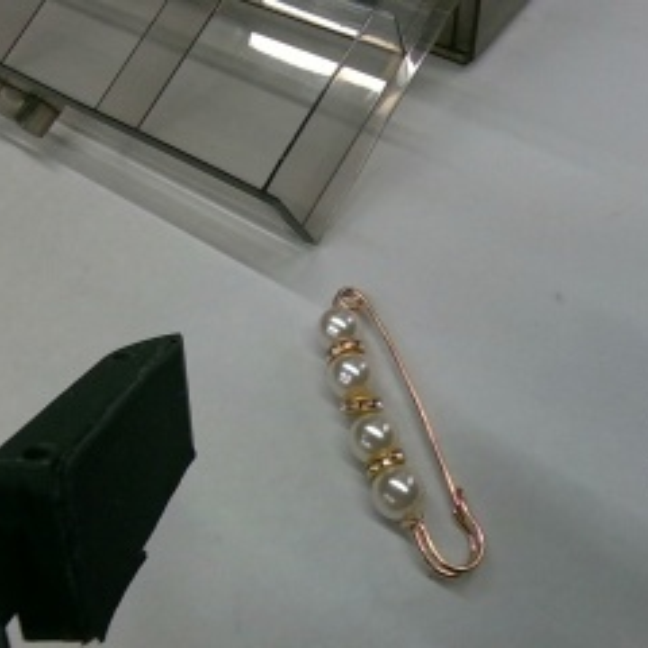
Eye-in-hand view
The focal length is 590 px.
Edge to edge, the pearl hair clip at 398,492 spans 2.0 centimeters.
